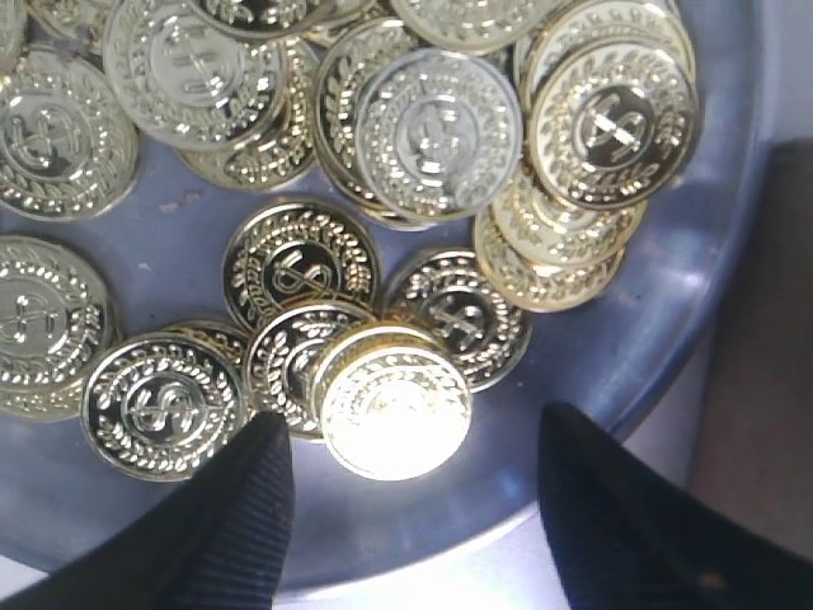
The approach-axis offset between the TCP and the bright coin seen at [395, 412] is 1.9 centimetres.
The sideways correction needed to align the end effector with the bright coin seen at [395, 412] is 0.3 centimetres to the left.
